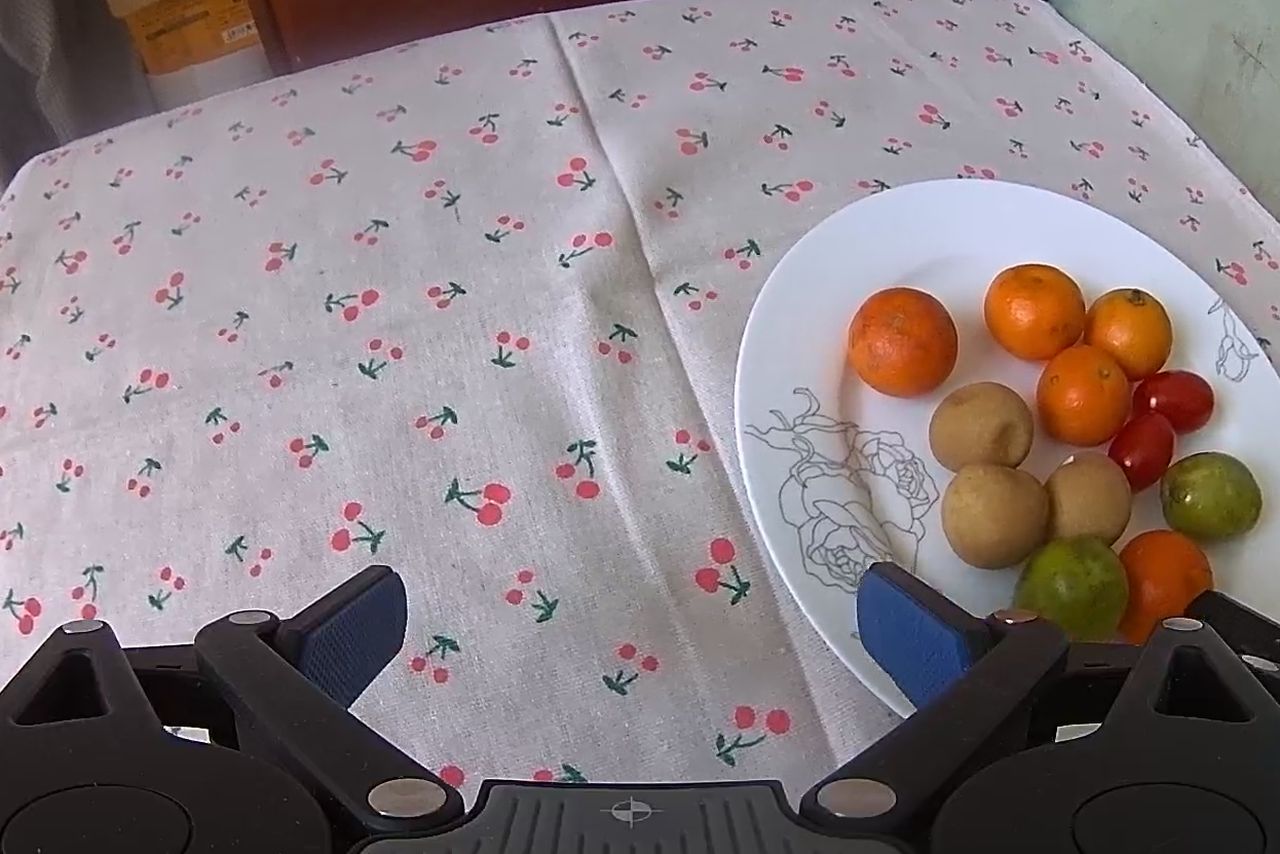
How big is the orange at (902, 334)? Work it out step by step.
Actual size ~ 2.9 cm
Edge pixels: (902, 288), (902, 396)
Apparent size = 396 - 288 = 108 px
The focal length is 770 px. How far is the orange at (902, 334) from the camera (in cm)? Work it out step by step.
Distance from the camera = focal length * actual size / apparent size = 770 * 2.9 / 108 = 20.7 cm
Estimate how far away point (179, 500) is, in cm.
19.8
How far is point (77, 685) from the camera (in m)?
0.071
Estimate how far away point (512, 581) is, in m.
0.188
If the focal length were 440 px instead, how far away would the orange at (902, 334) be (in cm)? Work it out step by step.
Distance from the camera = focal length * actual size / apparent size = 440 * 2.9 / 108 = 11.8 cm
